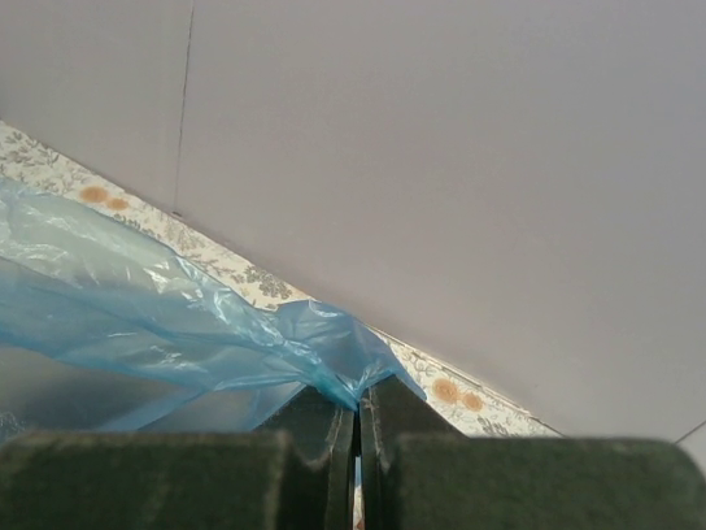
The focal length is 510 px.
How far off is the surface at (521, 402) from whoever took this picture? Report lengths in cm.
73 cm
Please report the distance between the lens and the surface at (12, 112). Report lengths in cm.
86 cm
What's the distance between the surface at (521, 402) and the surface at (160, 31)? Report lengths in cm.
70 cm
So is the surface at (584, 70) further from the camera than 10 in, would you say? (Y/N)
Y
